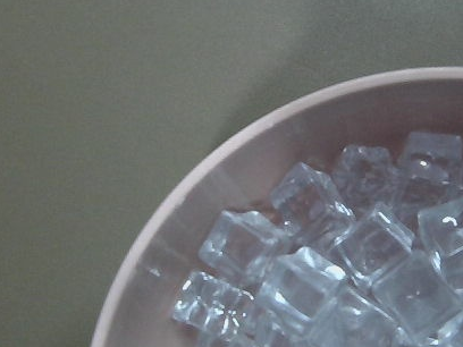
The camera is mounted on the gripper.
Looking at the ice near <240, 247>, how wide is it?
About 25 millimeters.
